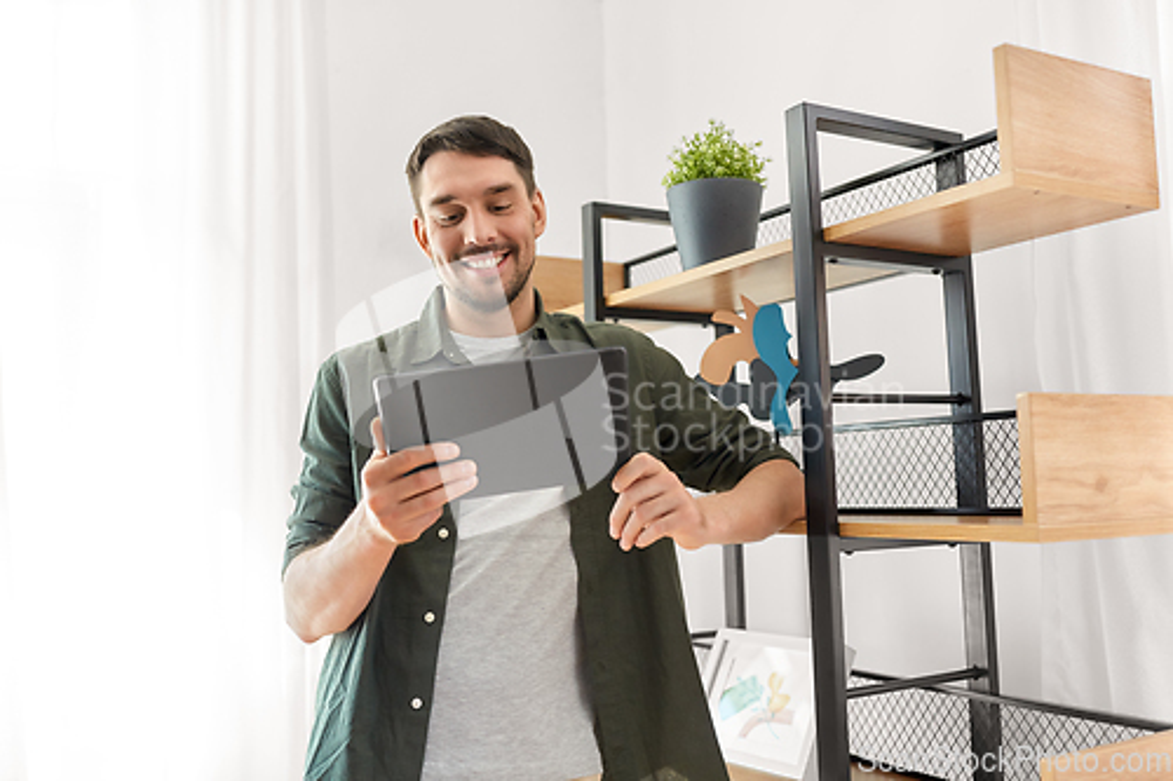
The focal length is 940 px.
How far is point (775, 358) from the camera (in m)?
1.36
